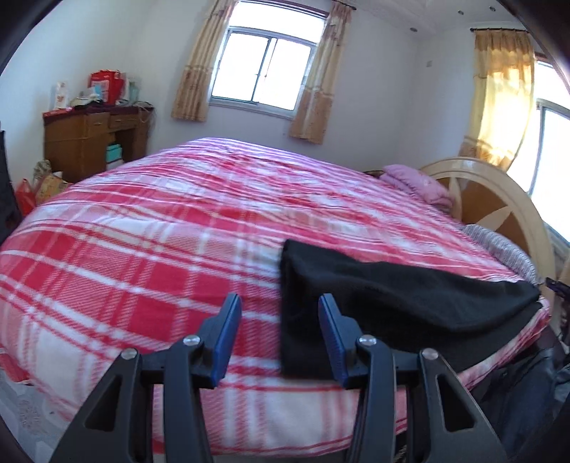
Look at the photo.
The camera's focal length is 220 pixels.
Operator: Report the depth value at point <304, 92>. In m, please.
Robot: 1.828
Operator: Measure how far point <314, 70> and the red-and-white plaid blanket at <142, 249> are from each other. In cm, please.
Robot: 241.3
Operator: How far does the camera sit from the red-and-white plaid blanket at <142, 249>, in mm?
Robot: 168
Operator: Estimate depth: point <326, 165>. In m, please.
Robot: 1.305
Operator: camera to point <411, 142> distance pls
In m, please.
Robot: 1.920
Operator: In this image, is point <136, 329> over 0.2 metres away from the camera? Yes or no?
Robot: no
